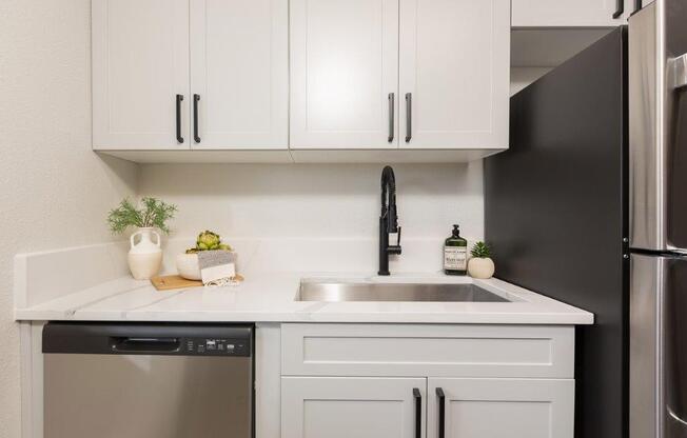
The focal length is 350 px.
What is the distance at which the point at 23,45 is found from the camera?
103 centimetres

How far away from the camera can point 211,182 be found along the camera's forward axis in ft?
5.46

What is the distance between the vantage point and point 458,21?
1297 millimetres

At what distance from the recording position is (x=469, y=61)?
4.26ft

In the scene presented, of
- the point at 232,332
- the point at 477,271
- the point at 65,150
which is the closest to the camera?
the point at 232,332

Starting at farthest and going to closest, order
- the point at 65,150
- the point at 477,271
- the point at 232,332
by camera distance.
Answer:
the point at 477,271 > the point at 65,150 > the point at 232,332

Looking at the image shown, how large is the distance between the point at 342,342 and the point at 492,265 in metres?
0.82

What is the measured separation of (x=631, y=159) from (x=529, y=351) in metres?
0.57

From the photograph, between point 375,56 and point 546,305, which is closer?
point 546,305

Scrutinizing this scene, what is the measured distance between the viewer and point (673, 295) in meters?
0.80

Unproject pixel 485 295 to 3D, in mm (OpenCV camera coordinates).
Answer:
(576, 310, 1438)

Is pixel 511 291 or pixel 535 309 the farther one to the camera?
pixel 511 291

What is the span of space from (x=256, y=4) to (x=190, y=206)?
91 cm

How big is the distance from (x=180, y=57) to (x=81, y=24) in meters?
0.35

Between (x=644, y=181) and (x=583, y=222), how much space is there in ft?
0.70

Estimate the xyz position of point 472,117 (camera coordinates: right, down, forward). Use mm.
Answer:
(475, -374, 1303)

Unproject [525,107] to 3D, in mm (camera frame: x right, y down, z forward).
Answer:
(679, -415, 1322)

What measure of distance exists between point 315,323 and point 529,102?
1088mm

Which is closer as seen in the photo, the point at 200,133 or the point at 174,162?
the point at 200,133

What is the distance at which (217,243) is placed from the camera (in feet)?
4.82

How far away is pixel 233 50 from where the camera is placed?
4.28 ft

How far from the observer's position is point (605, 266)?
940 mm

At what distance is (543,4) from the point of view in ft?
4.25
